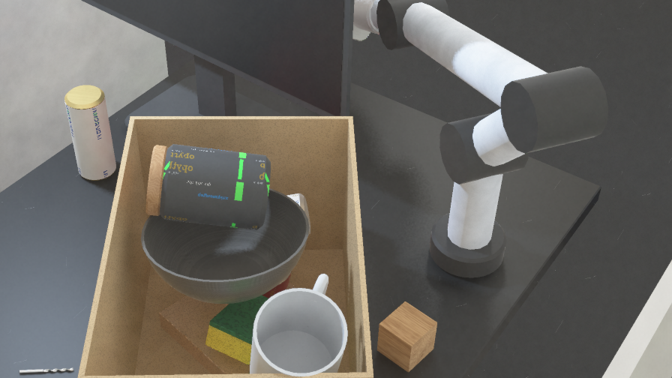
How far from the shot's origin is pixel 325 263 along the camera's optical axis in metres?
1.26

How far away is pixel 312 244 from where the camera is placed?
4.179ft

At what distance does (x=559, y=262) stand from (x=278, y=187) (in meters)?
1.21

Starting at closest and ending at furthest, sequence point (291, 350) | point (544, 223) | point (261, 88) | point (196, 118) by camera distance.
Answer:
point (291, 350), point (196, 118), point (544, 223), point (261, 88)

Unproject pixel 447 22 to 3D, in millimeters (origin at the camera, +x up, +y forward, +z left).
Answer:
(212, 1238, -142)

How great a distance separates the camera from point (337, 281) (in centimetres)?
123.8

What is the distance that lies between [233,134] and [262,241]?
132mm

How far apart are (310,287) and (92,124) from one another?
37.2cm

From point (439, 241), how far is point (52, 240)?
0.51 meters

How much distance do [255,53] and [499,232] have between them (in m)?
0.41

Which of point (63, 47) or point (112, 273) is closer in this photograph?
point (112, 273)

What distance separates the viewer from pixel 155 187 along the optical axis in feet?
3.36

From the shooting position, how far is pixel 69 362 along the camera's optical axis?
1.14 meters

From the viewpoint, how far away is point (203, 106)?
1.47 m

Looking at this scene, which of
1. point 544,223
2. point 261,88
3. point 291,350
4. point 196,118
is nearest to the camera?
point 291,350

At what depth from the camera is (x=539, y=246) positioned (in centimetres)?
129.9

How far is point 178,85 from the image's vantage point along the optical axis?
1534 mm

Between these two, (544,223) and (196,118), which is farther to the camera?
(544,223)

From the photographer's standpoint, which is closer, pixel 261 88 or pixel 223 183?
pixel 223 183

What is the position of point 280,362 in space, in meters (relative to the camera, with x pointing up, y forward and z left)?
(-0.172, 0.961, 0.055)

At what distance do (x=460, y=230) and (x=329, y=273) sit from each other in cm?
17.7

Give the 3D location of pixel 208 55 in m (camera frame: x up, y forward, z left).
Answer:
(0.190, 1.375, 0.181)

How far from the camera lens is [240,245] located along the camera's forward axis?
1127 mm
